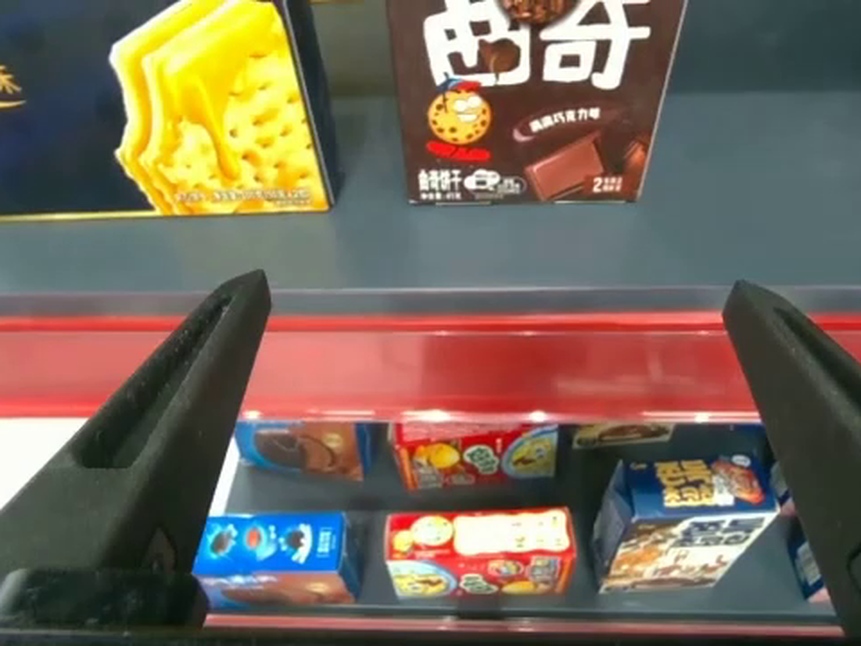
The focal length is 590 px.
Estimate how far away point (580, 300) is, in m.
0.186
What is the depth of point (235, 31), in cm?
17.9
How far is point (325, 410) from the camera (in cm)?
20.2
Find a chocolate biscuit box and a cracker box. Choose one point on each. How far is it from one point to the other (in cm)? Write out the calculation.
Chocolate biscuit box: pixel (531, 99), depth: about 18.6 cm
Cracker box: pixel (146, 108), depth: about 19.3 cm
Difference in the image plane: about 12.7 cm
Depth difference = 19.3 - 18.6 = 0.7 cm
Distance = sqrt(difference in the image plane^2 + depth difference^2) = sqrt(12.7^2 + 0.7^2) = 12.7 cm
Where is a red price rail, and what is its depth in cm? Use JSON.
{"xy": [487, 366], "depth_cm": 19.1}
